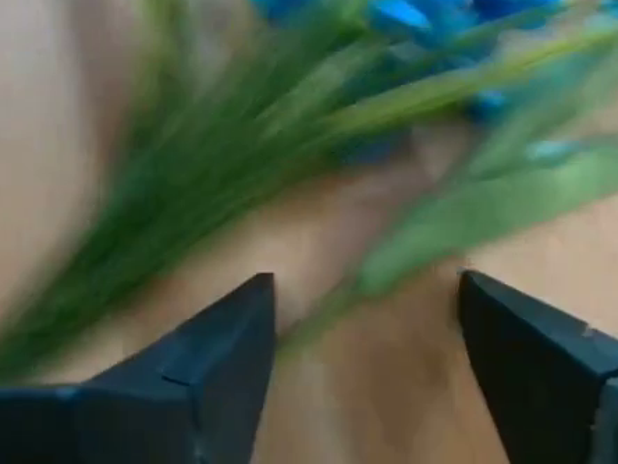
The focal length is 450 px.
To slide the stems @ [163, 213] away from the centre of the photo, which side of it should I push, right or left?
right

Would the stems @ [163, 213] mostly fit inside a crop of the image's right half?
no

For someone behind the camera facing the same way, is the green leaf @ [505, 201] on their right-hand side?
yes

